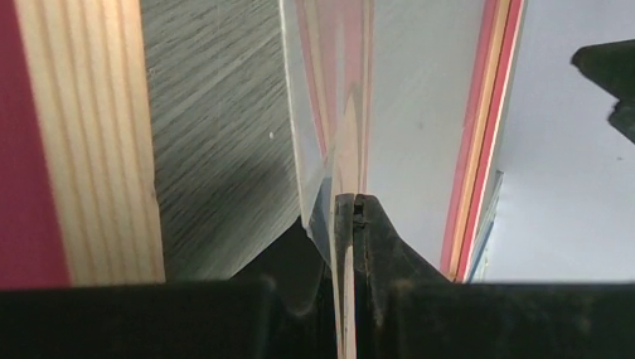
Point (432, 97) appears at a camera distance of 10.6 inches.
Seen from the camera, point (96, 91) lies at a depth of 2.9 inches.
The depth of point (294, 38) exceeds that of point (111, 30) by 2.5 inches.
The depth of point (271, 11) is 4.7 inches.
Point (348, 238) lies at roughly 4.1 inches from the camera.
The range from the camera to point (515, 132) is 25.5 inches.
